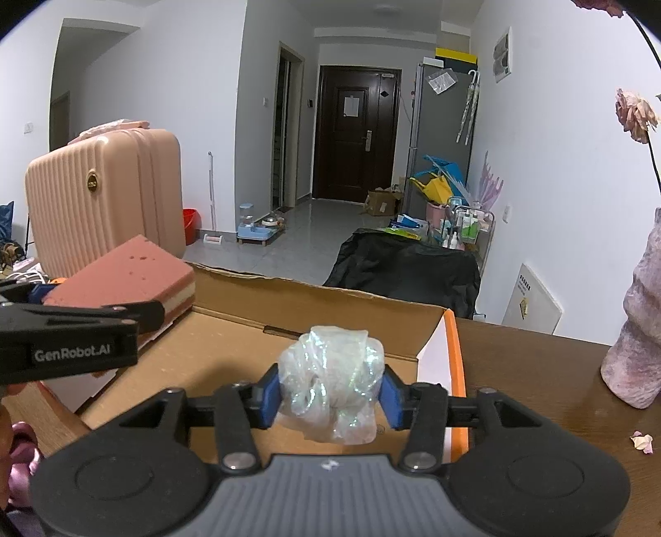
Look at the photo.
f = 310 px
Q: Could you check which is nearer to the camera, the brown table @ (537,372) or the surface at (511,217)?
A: The nearer one is the brown table @ (537,372).
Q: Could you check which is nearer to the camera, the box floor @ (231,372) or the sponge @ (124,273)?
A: The nearer one is the sponge.
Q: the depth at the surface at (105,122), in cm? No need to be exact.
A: Roughly 234cm.
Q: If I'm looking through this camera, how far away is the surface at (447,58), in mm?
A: It's 2032mm away.
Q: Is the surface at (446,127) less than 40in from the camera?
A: no
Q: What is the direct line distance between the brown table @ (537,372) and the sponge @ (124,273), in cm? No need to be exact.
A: It comes to 43cm.
